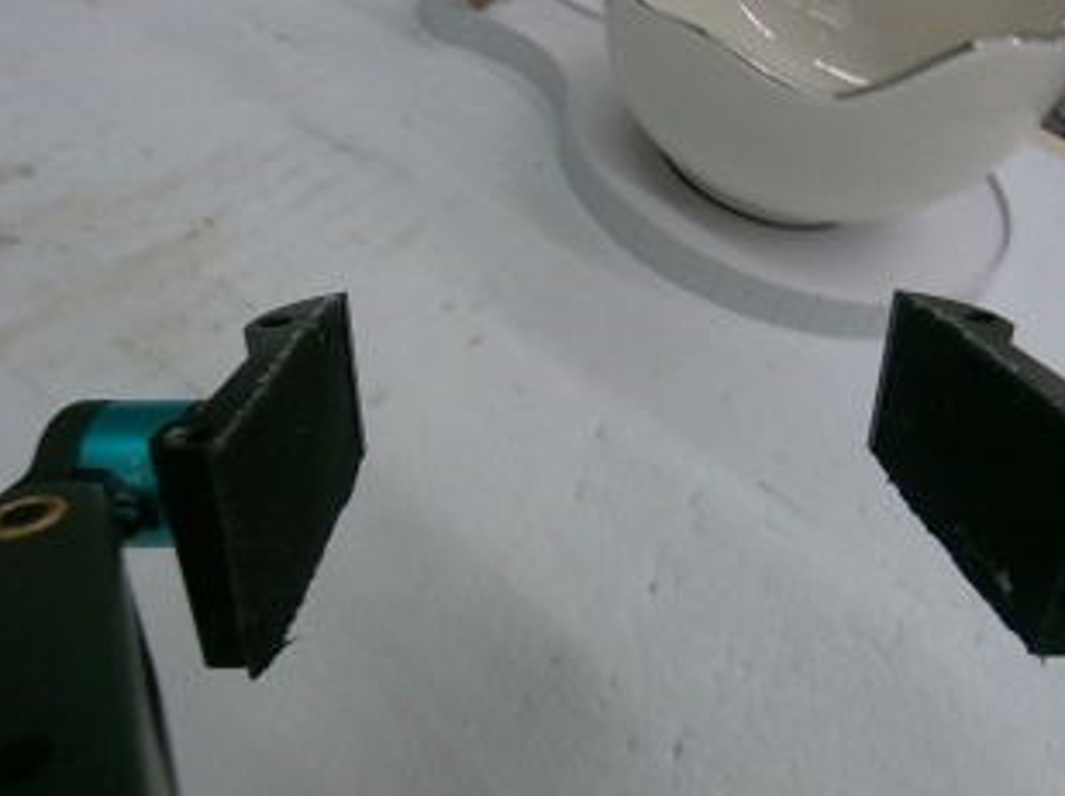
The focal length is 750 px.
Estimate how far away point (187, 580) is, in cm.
7.2
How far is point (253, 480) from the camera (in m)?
0.075
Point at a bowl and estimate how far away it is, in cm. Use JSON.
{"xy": [870, 129], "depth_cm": 18.7}
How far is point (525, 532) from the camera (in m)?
0.168
